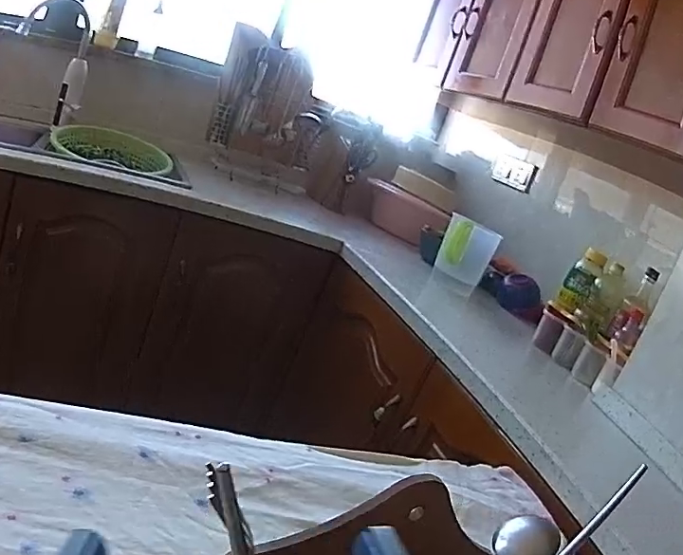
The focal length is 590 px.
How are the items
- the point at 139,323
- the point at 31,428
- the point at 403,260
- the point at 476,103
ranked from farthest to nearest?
the point at 476,103, the point at 403,260, the point at 139,323, the point at 31,428

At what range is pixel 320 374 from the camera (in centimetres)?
125.9

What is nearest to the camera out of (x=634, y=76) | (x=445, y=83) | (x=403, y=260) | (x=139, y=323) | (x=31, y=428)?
(x=31, y=428)

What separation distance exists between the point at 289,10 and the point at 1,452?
1.760 m

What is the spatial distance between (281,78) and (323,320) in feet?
2.184

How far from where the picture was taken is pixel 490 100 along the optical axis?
4.659 ft

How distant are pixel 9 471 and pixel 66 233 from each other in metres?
0.855

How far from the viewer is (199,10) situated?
169.7 centimetres

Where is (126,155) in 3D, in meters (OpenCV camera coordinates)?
(-0.492, -0.304, 1.306)

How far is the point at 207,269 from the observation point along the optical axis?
1.244 meters

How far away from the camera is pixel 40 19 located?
1.408 m

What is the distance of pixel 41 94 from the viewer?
4.685 ft

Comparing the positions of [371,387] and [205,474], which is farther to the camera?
[371,387]

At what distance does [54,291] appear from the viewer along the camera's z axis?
113.2 centimetres

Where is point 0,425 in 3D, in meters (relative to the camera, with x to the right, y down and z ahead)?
(-0.257, 0.106, 0.379)

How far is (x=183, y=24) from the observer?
169.1 cm

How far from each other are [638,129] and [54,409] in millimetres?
1055

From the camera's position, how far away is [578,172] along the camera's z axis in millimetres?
1485

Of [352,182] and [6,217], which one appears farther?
[352,182]

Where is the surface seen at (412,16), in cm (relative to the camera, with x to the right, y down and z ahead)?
(27.0, -88.9, 184.9)

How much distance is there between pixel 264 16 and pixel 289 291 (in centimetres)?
100.7

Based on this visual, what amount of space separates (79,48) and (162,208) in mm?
611

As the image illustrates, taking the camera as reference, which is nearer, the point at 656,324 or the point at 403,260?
the point at 656,324
